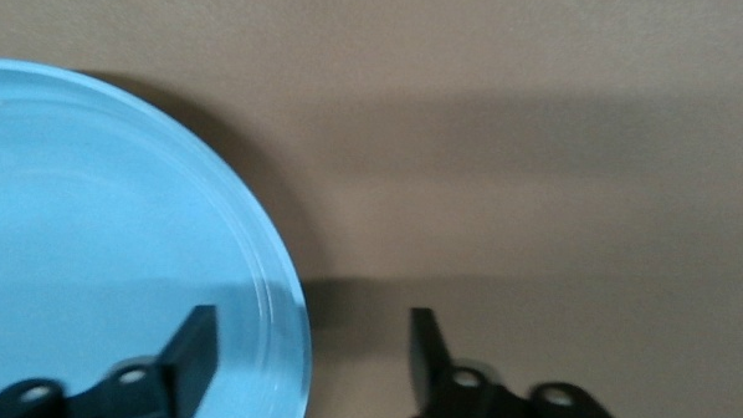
Which way, and how far, should the hand shift sideways to be centered on the blue plate at pixel (85, 253), in cm?
8.6 cm to the left
In the direction the fingers point, how far is the blue plate at pixel (85, 253) ahead of the jaws, in cm?
1.5 cm
Teleop check: in the wrist view, should I jog up or down to line up with the blue plate at pixel (85, 253), and how far, in cm?
2.2 cm up
